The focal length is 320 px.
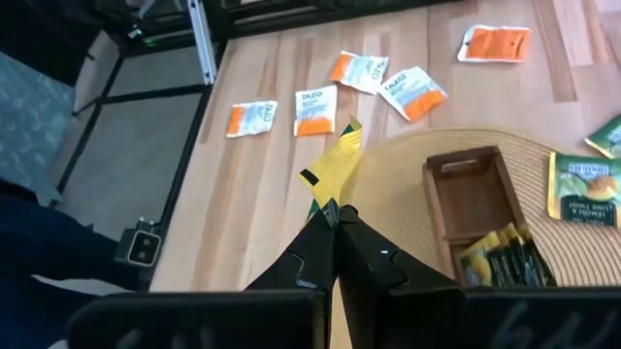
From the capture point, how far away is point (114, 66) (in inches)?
92.72

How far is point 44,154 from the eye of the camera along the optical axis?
199.7 centimetres

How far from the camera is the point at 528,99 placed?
0.388 m

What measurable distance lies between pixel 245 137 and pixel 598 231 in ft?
1.473

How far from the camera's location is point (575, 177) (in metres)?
0.329

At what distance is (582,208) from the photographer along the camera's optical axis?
12.43 inches

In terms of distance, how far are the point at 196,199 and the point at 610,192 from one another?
506mm

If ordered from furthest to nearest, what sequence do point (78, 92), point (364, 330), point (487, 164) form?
point (78, 92) > point (487, 164) > point (364, 330)

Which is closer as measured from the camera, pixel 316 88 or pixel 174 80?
pixel 316 88

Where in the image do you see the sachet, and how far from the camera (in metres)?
(334, 170), 0.121 metres

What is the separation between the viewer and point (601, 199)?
1.028ft

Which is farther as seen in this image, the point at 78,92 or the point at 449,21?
the point at 78,92

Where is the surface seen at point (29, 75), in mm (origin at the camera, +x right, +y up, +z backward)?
(-1765, 610, -1976)

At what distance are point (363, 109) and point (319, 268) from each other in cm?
41.5

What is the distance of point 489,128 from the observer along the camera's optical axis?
0.385m

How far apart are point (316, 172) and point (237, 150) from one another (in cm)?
39.7

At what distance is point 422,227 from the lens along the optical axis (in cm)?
36.3

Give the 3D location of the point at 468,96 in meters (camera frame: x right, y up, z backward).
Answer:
(0.211, 0.100, -0.415)
